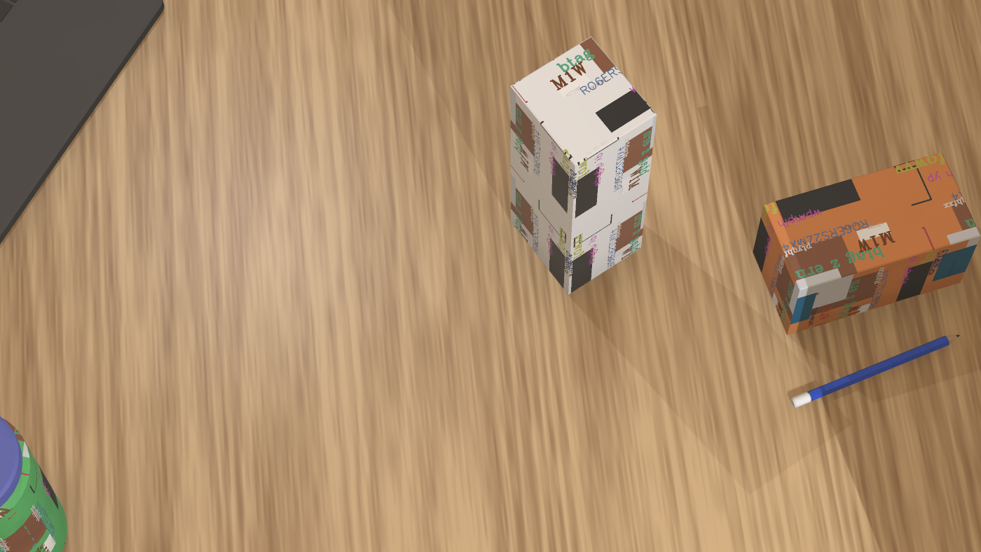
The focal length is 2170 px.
### What's the camera's distance to the box at (865, 242)? I need it in feet.
The box at (865, 242) sits about 4.8 ft away.

### Please verify whether the lens is less than 3 ft from the pencil at (872, 370). Reply YES or NO.
NO

### How far off is the pencil at (872, 370) from the box at (865, 242)? I need it in feet.
approx 0.3 ft

### How far do you reckon the surface at (375, 533) is from the surface at (825, 199)? I need it in feet.
~1.3 ft

